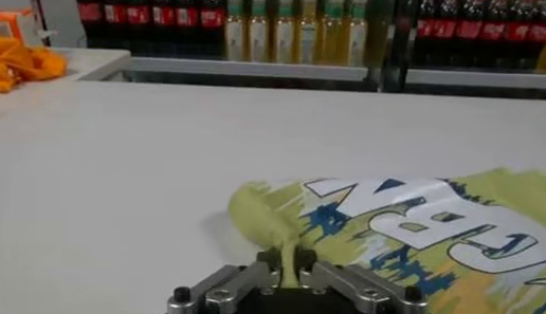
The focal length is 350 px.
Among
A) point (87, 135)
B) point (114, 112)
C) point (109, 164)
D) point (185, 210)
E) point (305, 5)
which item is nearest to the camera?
point (185, 210)

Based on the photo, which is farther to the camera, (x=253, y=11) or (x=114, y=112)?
(x=253, y=11)

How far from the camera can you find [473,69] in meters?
1.088

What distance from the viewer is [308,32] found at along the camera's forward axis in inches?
40.81

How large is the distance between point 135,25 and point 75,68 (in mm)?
423

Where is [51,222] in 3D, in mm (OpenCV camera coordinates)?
(-174, 51, 264)

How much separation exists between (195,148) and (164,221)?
12.7 centimetres

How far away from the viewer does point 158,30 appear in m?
1.032

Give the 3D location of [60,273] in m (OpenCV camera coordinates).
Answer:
(-0.140, 0.077, 0.222)

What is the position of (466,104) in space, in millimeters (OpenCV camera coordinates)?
(309, -84, 561)

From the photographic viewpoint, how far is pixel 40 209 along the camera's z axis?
27.6 cm

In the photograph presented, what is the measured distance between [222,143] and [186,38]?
0.762m

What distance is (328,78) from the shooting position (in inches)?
42.11

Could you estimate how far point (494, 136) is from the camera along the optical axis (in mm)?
456

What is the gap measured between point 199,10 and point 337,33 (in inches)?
16.18

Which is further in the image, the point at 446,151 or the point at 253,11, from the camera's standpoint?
the point at 253,11

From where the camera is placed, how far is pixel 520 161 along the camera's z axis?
0.401m

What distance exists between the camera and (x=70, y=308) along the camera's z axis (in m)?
0.200

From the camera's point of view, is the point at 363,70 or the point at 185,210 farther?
the point at 363,70

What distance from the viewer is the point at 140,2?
0.999 meters

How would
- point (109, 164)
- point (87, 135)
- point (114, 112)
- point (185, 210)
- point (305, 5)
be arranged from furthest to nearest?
point (305, 5) → point (114, 112) → point (87, 135) → point (109, 164) → point (185, 210)

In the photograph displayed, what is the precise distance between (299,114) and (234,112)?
91 mm

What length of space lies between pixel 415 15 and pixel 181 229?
89.8cm
